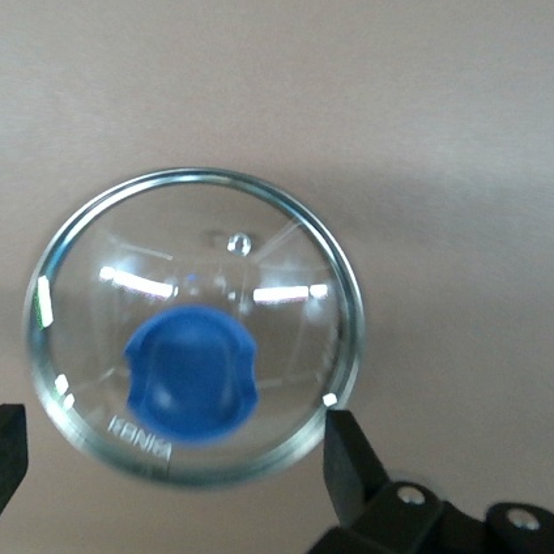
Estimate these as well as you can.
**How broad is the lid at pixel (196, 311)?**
About 17.6 centimetres, judging by the image.

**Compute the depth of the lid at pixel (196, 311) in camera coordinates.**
Estimated at 21.2 centimetres.

